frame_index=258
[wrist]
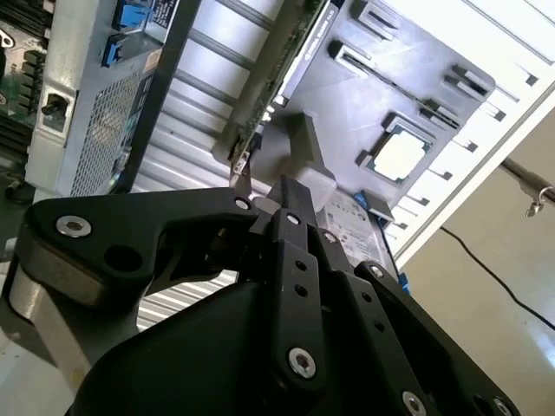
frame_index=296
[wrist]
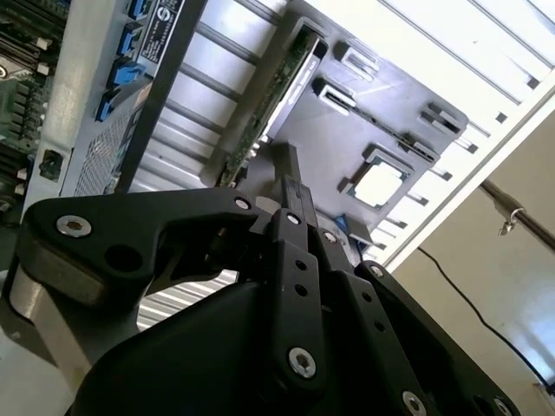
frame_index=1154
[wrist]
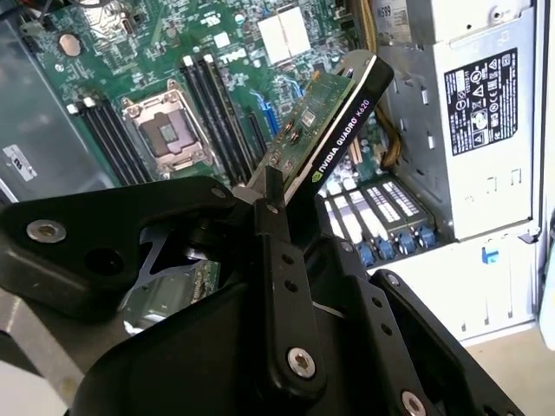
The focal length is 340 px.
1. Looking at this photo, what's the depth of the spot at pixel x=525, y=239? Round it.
about 31 cm
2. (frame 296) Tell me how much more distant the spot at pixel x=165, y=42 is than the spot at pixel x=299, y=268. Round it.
about 20 cm
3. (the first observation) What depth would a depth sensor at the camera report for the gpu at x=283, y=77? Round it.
about 26 cm
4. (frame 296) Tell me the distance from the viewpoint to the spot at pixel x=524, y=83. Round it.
about 34 cm
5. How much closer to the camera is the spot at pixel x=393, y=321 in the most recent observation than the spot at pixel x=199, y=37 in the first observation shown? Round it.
23 cm
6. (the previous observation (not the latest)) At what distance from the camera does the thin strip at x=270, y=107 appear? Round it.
about 27 cm
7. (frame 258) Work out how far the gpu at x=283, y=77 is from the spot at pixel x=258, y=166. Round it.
about 13 cm
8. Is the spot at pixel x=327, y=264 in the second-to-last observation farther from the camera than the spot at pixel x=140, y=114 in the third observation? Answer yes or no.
no
